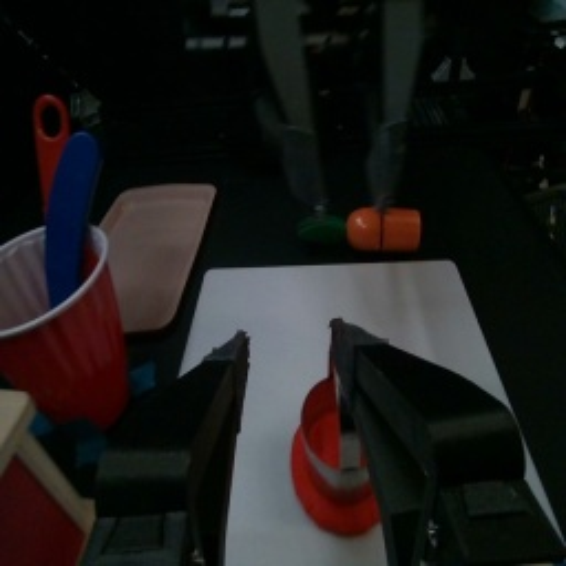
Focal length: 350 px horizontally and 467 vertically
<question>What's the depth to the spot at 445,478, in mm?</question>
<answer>approximately 72 mm</answer>
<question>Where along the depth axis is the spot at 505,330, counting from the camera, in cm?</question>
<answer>approximately 30.4 cm</answer>
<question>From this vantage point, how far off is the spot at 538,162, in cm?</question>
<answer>approximately 50.2 cm</answer>
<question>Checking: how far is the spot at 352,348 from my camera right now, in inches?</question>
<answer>approximately 4.7 in</answer>
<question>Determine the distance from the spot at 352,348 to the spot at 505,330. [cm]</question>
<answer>approximately 25.3 cm</answer>
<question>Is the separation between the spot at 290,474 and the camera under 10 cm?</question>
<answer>no</answer>
